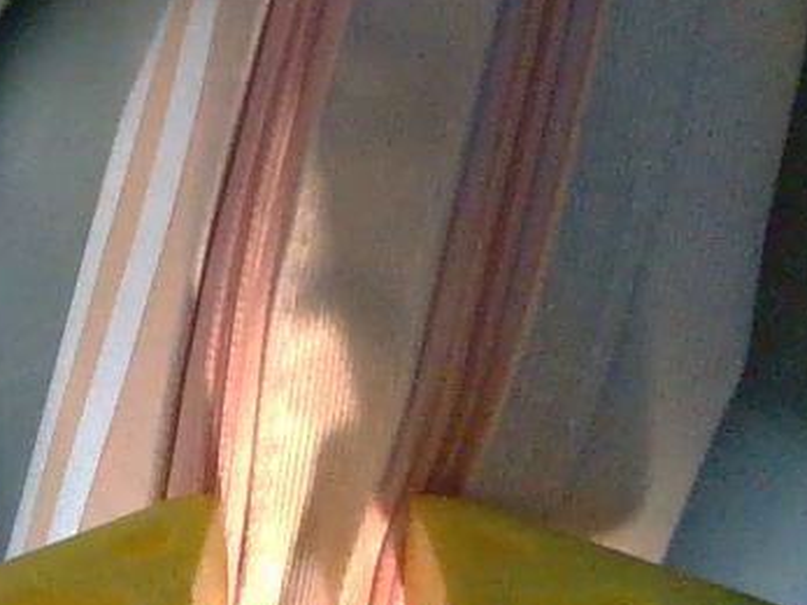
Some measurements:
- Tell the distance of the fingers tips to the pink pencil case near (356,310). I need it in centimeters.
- about 2.5 centimeters
